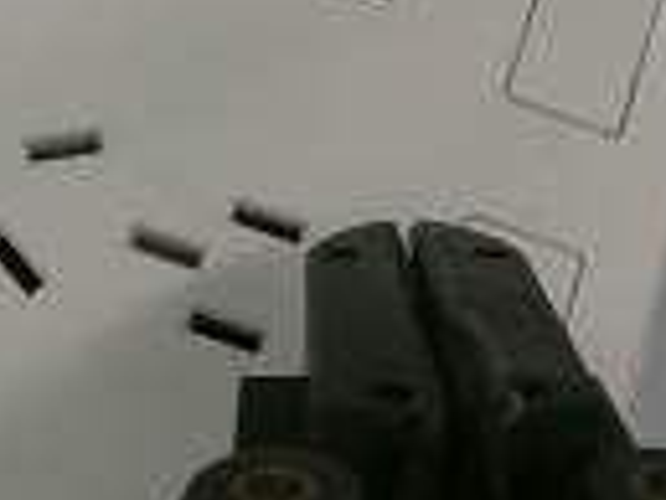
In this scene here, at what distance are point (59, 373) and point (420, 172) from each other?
0.145 feet

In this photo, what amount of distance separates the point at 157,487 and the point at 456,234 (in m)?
0.04

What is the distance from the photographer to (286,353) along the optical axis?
0.12 meters

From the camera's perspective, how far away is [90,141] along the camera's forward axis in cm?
12.3

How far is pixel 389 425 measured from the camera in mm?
77

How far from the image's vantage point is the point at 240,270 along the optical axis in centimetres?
11.9

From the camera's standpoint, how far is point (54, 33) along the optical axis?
4.93 inches

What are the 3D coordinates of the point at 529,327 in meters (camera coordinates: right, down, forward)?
(0.015, 0.006, 0.085)

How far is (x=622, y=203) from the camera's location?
12.4 centimetres

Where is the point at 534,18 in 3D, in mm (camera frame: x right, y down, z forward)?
(23, -26, 130)

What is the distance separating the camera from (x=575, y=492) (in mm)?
75

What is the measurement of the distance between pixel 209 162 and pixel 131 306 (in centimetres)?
1.8

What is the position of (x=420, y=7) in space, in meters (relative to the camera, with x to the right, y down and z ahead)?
(0.010, -0.028, 0.129)

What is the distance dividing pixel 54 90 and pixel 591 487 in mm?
77

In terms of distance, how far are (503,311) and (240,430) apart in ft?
0.07

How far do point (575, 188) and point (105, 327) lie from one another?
2.09 inches

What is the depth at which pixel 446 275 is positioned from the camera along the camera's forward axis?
9.3 centimetres

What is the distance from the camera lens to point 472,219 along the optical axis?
0.401ft
